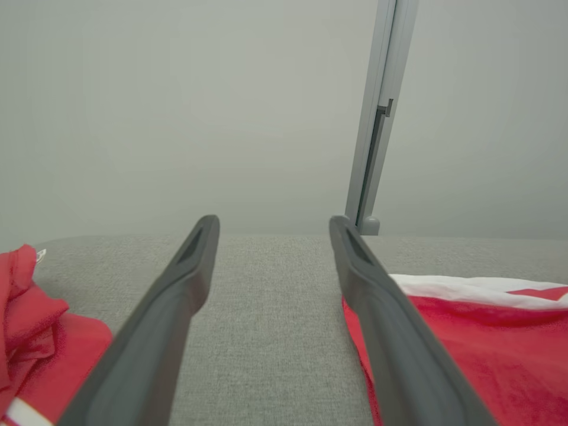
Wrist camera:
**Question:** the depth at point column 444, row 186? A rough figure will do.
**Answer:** 64 centimetres

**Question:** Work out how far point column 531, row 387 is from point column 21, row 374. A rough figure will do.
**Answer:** 29 centimetres

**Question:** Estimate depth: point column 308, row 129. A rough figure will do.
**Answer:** 58 centimetres

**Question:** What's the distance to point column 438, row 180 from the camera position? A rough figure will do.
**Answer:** 63 centimetres

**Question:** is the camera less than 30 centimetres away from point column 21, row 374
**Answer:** yep

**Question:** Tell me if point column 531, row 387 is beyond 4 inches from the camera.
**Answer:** yep

